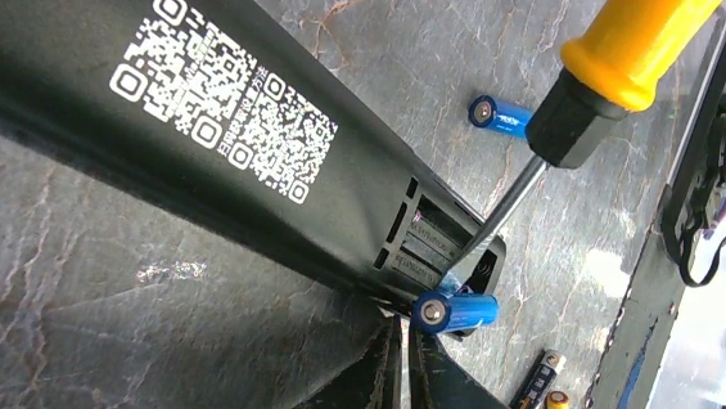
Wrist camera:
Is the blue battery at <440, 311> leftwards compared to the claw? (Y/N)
N
